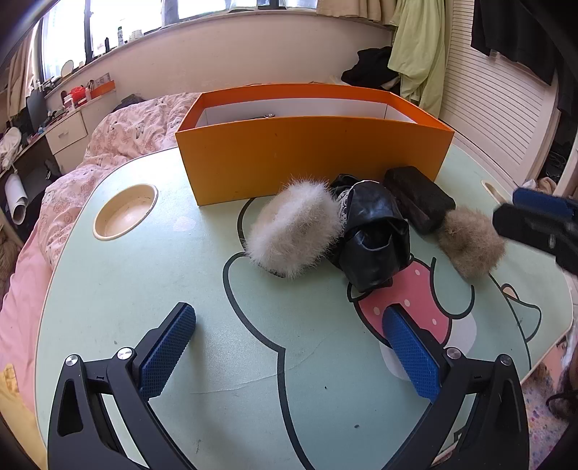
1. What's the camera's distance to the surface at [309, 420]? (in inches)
3.1 in.
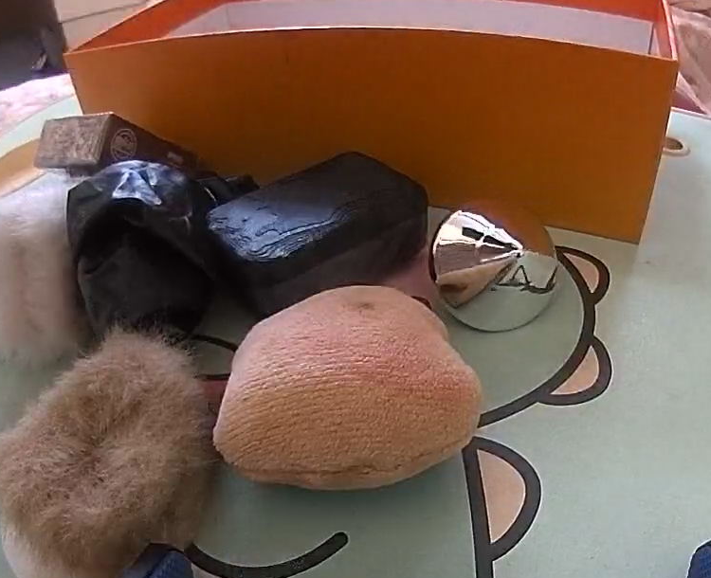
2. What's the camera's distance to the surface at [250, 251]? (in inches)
5.9 in.
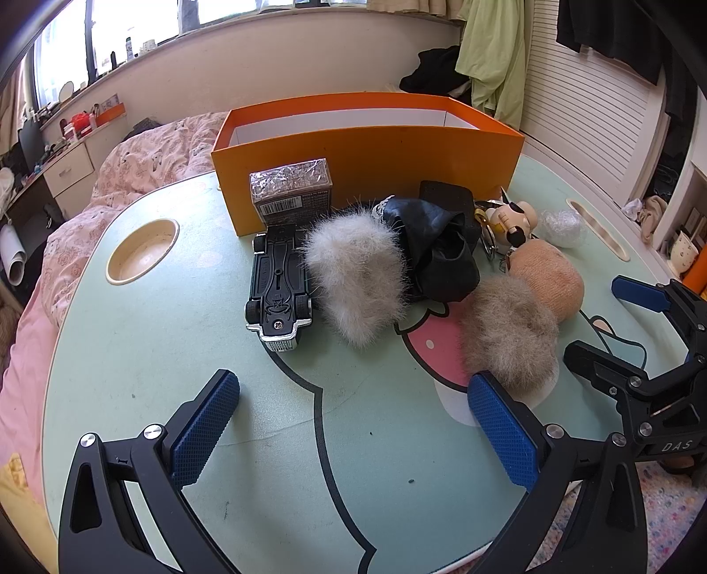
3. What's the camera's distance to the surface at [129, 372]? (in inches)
4.3 in.
